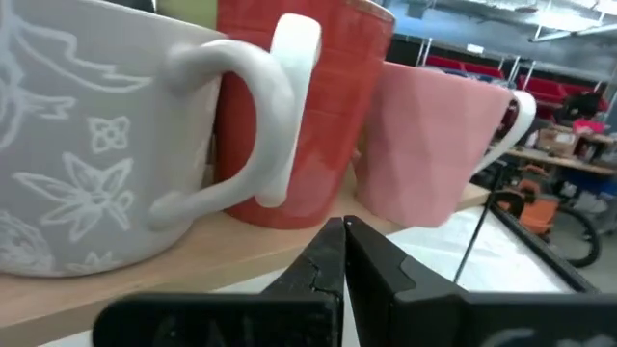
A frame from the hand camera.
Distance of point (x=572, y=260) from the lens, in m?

About 2.497 m from the camera.

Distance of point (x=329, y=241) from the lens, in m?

About 0.082 m from the camera.

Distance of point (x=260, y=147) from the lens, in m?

About 0.086 m from the camera.

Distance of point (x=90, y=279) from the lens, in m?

About 0.109 m from the camera.

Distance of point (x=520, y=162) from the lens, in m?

About 3.037 m from the camera.

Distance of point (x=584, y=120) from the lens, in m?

About 3.696 m from the camera.

